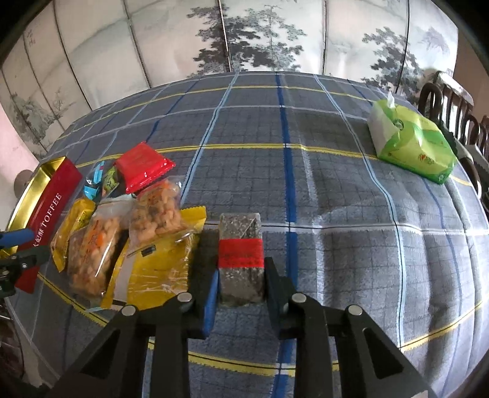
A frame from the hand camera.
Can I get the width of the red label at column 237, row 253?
Around 1.7 centimeters across.

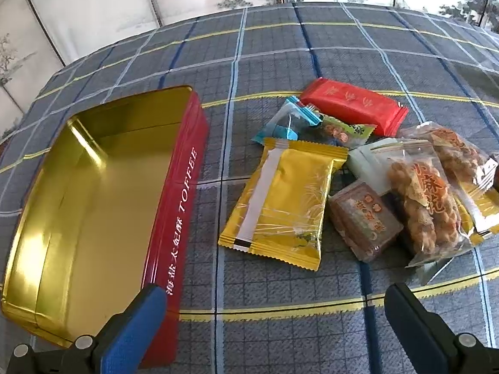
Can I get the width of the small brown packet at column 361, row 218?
Around 5.1 centimeters across.

